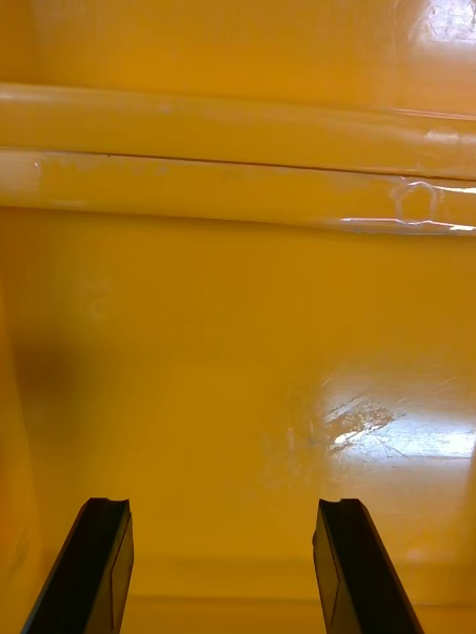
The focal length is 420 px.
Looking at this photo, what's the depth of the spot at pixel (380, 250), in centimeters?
The camera sees the spot at pixel (380, 250) at a depth of 18.9 centimeters.
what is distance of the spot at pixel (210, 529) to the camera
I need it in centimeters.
The depth of the spot at pixel (210, 529) is 25.6 centimeters.
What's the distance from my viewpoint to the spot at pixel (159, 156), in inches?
From the lens, the spot at pixel (159, 156) is about 4.2 inches away.
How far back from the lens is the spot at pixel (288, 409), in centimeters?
The spot at pixel (288, 409) lies at roughly 22.2 centimeters from the camera.
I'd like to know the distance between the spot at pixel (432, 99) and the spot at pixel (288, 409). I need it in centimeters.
Taking depth into account, the spot at pixel (432, 99) and the spot at pixel (288, 409) are 15.6 centimeters apart.
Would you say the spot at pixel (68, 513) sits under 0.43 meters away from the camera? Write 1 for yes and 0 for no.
1
